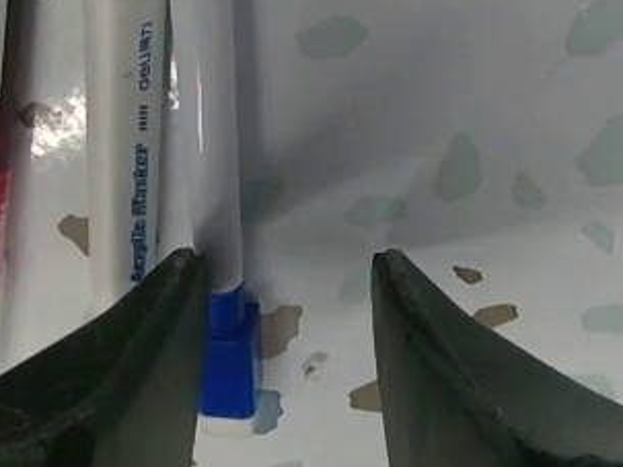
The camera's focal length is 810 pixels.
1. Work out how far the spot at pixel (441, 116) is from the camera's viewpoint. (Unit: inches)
The distance between the lens and the spot at pixel (441, 116) is 5.5 inches.
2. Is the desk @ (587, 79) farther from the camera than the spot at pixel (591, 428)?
yep
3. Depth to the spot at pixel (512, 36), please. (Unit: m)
The distance between the lens and the spot at pixel (512, 36) is 0.128 meters.
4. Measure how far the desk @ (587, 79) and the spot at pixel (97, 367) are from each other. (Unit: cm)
The desk @ (587, 79) and the spot at pixel (97, 367) are 9.0 centimeters apart.
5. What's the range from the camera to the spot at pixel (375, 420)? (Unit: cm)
Seen from the camera, the spot at pixel (375, 420) lies at a depth of 18.9 centimeters.
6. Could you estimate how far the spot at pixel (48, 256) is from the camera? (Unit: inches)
The spot at pixel (48, 256) lies at roughly 6.6 inches from the camera.
